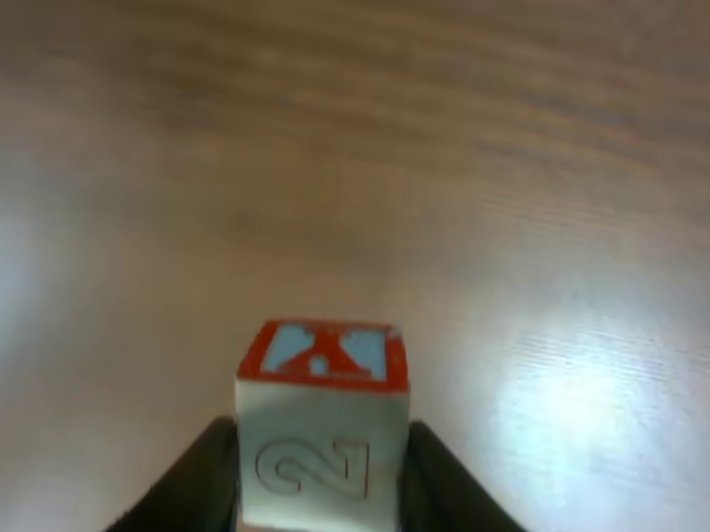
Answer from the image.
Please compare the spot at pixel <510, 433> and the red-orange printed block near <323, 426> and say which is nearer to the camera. Between the red-orange printed block near <323, 426> and the spot at pixel <510, 433>, the nearer to the camera turns out to be the red-orange printed block near <323, 426>.
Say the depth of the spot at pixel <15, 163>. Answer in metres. The camera is separated from the spot at pixel <15, 163> by 0.186 m.
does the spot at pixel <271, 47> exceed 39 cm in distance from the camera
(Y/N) N
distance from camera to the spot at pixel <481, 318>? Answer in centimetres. The spot at pixel <481, 318> appears at a camera distance of 20.8 cm.
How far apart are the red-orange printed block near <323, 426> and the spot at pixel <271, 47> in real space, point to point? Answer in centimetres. The distance from the red-orange printed block near <323, 426> to the spot at pixel <271, 47> is 14.2 cm.
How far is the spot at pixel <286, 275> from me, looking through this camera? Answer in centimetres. The depth of the spot at pixel <286, 275> is 20.2 cm.
